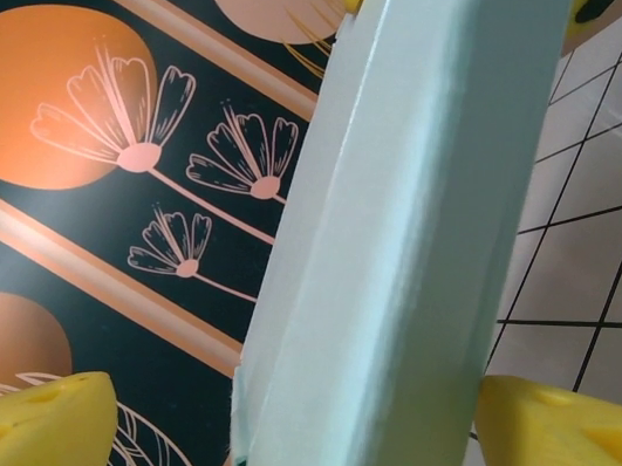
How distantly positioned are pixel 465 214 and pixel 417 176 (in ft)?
0.04

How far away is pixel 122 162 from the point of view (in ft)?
1.95

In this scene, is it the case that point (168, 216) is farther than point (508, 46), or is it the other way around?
point (168, 216)

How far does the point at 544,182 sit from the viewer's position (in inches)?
19.19

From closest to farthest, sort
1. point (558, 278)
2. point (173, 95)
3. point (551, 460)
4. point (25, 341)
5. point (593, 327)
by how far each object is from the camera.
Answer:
point (551, 460), point (593, 327), point (558, 278), point (25, 341), point (173, 95)

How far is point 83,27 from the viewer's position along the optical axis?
61.0 cm

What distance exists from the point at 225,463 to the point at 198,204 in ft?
1.07

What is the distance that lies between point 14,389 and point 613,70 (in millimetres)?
749

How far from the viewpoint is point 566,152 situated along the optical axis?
0.48 meters

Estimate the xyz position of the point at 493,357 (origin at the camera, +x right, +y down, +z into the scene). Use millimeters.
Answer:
(154, 105, 397)

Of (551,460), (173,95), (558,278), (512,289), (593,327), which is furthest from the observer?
(173,95)

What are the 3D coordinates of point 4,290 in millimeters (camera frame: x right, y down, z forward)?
(-372, 70, 540)

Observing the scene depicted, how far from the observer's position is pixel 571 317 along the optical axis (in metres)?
0.34

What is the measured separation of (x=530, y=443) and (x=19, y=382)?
0.61m

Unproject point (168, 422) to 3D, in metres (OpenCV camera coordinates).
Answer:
(-0.174, 0.230, 0.556)

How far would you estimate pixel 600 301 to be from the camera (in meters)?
0.33

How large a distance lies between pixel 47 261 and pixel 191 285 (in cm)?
17.9

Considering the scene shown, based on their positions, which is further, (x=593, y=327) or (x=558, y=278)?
(x=558, y=278)

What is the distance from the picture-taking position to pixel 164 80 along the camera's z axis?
0.62m

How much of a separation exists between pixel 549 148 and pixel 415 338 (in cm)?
51.3

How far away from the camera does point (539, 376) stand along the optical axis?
1.107 feet

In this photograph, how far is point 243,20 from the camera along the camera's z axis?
2.168 feet

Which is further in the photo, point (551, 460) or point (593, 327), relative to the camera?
point (593, 327)
